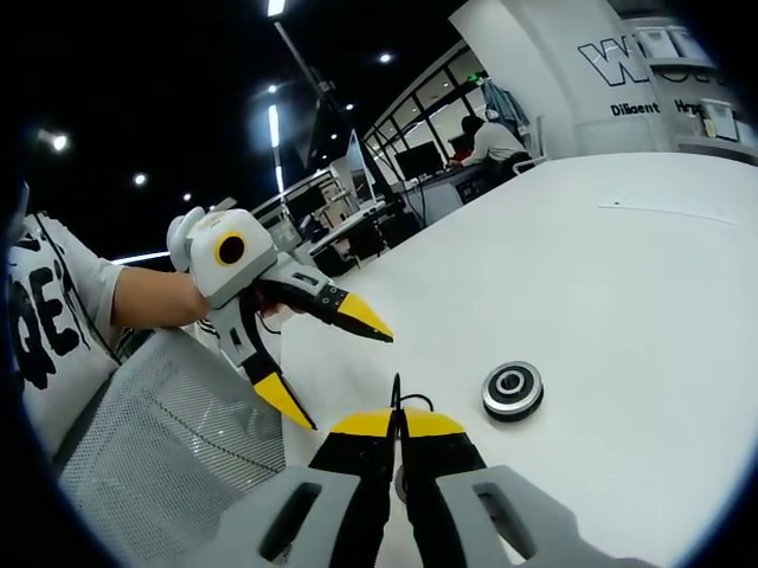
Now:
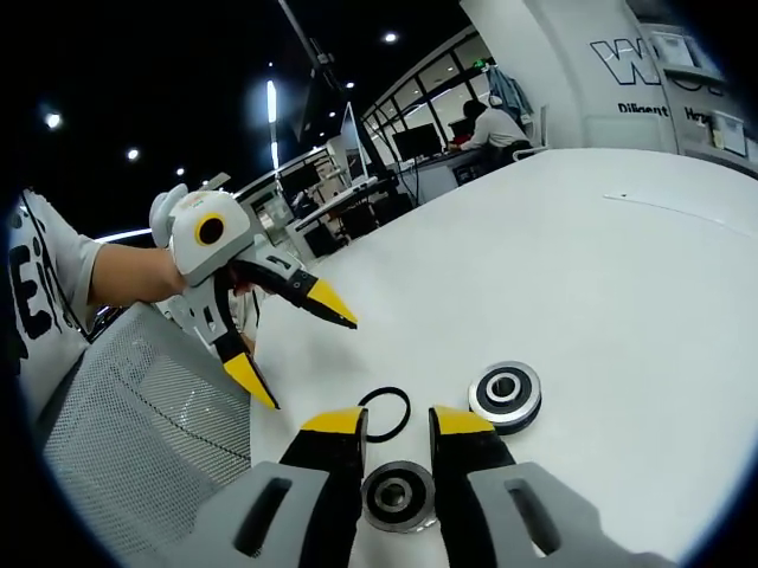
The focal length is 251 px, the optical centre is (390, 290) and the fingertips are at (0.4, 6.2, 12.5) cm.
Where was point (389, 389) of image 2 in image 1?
[414, 396]
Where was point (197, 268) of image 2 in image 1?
[220, 289]
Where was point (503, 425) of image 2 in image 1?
[510, 413]
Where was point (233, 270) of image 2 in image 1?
[259, 290]
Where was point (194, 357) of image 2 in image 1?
[223, 379]
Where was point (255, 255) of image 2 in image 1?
[279, 273]
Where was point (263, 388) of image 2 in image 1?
[297, 408]
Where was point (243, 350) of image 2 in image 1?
[274, 371]
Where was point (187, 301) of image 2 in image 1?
[212, 323]
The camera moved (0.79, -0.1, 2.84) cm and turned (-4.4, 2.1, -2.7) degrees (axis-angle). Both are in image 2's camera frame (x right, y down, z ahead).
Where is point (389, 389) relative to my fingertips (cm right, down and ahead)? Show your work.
Match in image 1: (414, 396)
Lens distortion: small
Corrected for the turn = (414, 396) rotated by (4.4, -2.1, 2.7) degrees = (400, 374)
Shift in y = 374 − 389 = -15 px
Pixels from centre = 374 − 290 = 84 px
Depth = (focal length × move down − pixels from centre × move ahead) ÷ shift = (251 × (-0.1) − 84 × 2.84) ÷ (-15) = (-25.1 − 238.56) ÷ (-15) = -263.66 ÷ (-15) = 17.6 cm
Right of the camera ≈ -0.1 cm
Down from the camera ≈ 7.4 cm
Offset = (right, down, depth) − fingertips = (-0.1, 7.4, 17.6) − (0.4, 6.2, 12.5) = (-0.5, 1.2, 5.1) cm
Would the fingertips close on that exact spot? no
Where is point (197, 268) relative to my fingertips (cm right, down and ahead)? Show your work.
Match in image 1: (220, 289)
Lens distortion: too large to triangulate
Estimated depth ≈ 15.8 cm
Right of the camera ≈ -15.6 cm
Down from the camera ≈ -1.8 cm
Offset = (right, down, depth) − fingertips = (-15.6, -1.8, 15.8) − (0.4, 6.2, 12.5) = (-16.0, -8.0, 3.3) cm
Would the fingertips close on that exact spot? no
